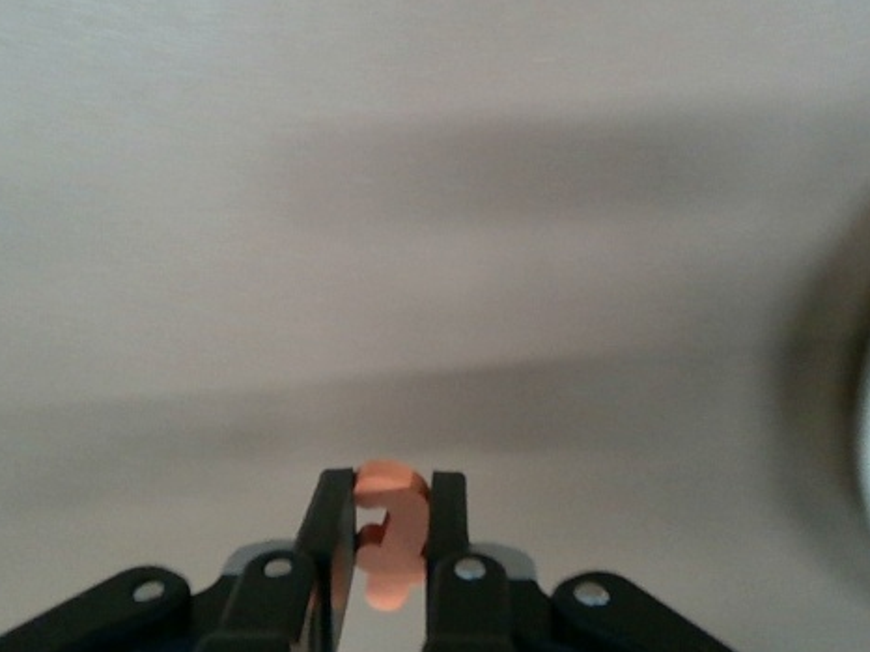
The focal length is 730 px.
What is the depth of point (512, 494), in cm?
25.2
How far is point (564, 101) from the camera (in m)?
0.22
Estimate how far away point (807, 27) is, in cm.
21.8
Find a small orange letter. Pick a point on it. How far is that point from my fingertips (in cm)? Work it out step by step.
Where the fingertips would meet: pixel (395, 516), depth: about 16.4 cm
Small orange letter: pixel (385, 535), depth: about 15.3 cm
Ahead = object depth - fingertip depth = 15.3 - 16.4 = -1.1 cm
Right of the fingertips: about -0.1 cm
Down from the fingertips: about 0.0 cm
Total distance = sqrt(ahead^2 + right^2 + down^2) = sqrt((-1.1)^2 + (-0.1)^2 + 0.0^2) = 1.1 cm
